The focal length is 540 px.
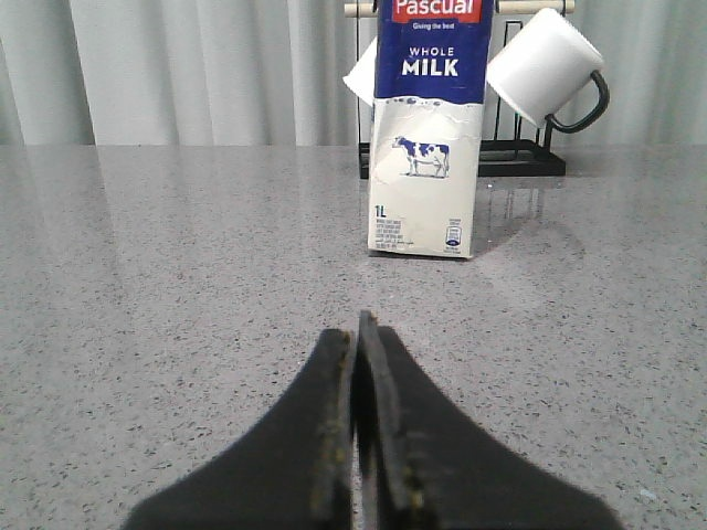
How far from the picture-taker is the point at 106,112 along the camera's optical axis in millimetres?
773

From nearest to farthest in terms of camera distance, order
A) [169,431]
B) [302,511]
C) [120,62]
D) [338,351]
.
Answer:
[302,511], [338,351], [169,431], [120,62]

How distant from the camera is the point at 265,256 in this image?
404mm

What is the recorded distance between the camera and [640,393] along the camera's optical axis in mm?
249

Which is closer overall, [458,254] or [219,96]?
[458,254]

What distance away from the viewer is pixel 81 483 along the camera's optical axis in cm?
20.5

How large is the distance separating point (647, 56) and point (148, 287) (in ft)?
2.28

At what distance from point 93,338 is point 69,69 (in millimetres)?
598

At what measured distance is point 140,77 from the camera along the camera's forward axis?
0.75 meters

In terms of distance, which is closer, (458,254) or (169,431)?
(169,431)

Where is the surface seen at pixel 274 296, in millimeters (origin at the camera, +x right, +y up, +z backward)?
(-51, -36, -344)

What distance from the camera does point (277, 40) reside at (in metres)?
0.73

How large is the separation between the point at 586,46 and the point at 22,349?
0.52 meters

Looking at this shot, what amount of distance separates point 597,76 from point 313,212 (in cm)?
30.9

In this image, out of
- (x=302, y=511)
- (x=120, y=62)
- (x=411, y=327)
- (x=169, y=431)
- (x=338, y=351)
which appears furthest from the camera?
(x=120, y=62)

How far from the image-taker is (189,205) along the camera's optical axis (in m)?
0.52

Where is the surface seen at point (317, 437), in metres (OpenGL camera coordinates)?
(-0.005, -0.027, -0.074)

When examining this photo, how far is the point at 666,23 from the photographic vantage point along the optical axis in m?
0.71

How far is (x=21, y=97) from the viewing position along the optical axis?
75.9 centimetres

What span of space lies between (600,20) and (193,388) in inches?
28.25

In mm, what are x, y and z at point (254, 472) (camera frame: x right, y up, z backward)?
(-12, -28, -65)

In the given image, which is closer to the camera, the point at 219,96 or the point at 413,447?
the point at 413,447

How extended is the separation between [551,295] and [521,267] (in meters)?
0.04
